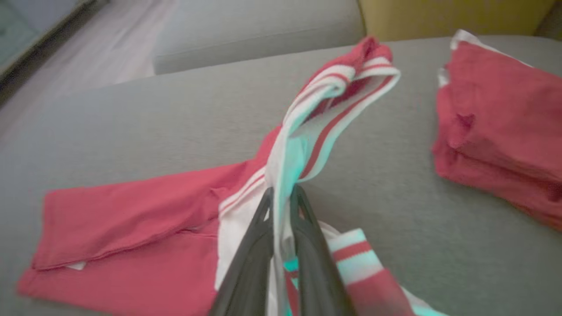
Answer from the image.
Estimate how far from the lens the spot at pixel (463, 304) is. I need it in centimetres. The spot at pixel (463, 304) lies at roughly 15.3 centimetres from the camera.
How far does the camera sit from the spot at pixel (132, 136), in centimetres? Along the camera's viewing axis, the spot at pixel (132, 136) is 31.3 centimetres out.
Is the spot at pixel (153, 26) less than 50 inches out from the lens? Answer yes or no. no
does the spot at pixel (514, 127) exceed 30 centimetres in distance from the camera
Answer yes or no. no
